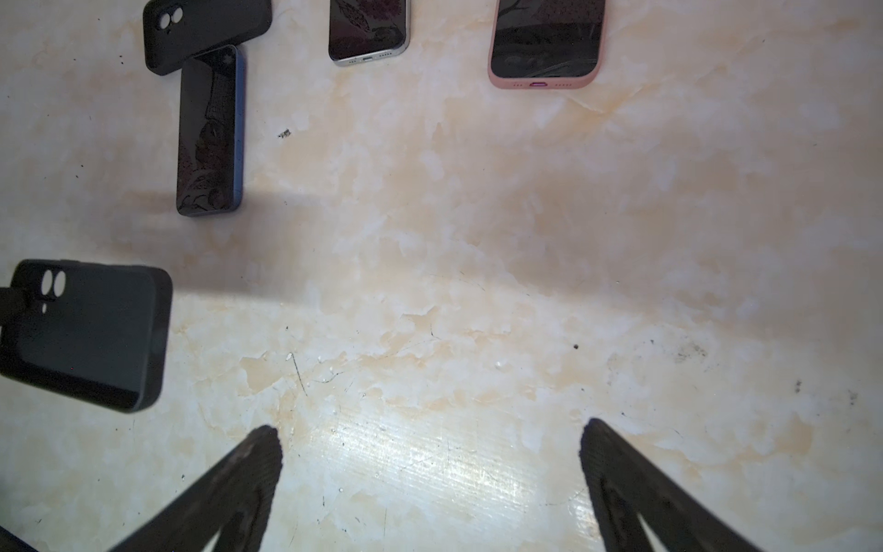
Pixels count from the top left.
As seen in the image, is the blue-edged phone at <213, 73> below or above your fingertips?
above
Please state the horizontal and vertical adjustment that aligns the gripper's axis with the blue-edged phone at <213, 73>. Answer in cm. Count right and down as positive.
[-19.9, -10.5]
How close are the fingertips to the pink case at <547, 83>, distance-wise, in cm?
21.9
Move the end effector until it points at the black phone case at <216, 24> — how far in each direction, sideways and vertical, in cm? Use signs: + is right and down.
[-20.4, -14.7]
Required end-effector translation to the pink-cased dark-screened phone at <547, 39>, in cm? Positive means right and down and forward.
[8.5, -12.0, 19.1]
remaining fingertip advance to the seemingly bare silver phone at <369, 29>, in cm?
24.4
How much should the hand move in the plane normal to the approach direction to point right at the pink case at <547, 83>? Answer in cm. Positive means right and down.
[8.5, -9.5]
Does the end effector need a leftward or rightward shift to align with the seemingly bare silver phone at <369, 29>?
left
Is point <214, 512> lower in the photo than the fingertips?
yes
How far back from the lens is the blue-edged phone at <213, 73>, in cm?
29.2
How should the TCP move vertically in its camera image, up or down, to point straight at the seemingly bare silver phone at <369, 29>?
up
